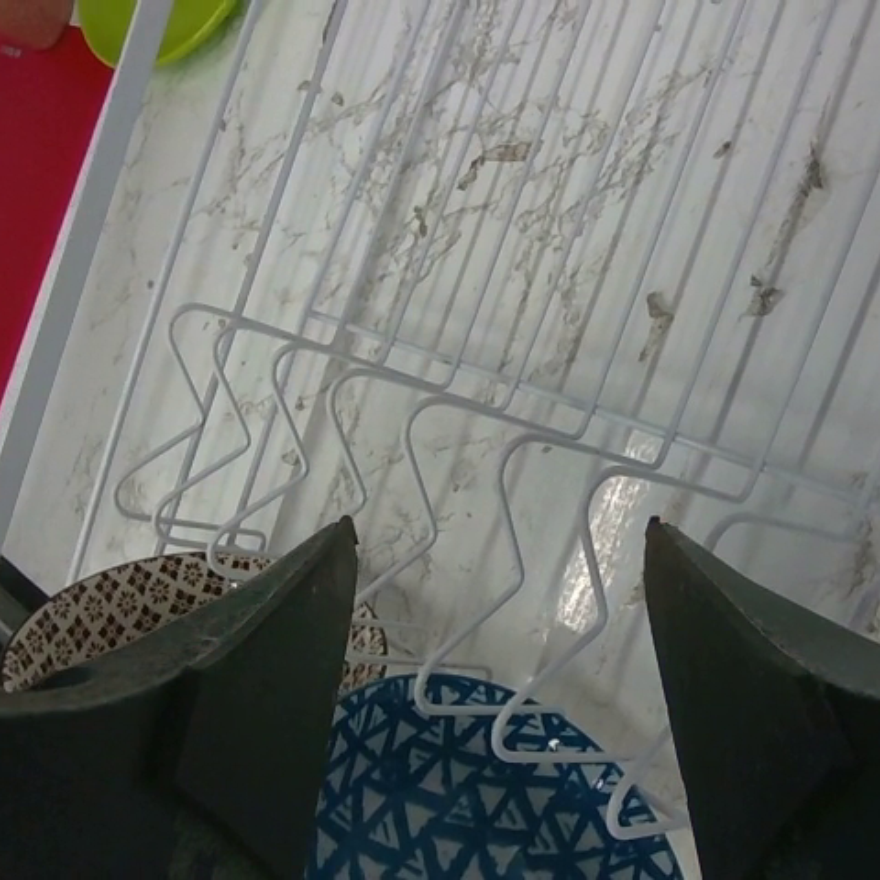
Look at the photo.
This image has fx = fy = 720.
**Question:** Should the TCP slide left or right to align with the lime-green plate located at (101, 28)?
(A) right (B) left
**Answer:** (B)

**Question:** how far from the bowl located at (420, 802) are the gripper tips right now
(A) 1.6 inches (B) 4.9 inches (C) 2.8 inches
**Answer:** (B)

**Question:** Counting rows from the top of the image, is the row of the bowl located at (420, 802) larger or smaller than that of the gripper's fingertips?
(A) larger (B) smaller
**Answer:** (A)

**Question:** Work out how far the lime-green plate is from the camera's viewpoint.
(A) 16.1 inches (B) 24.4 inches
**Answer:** (A)

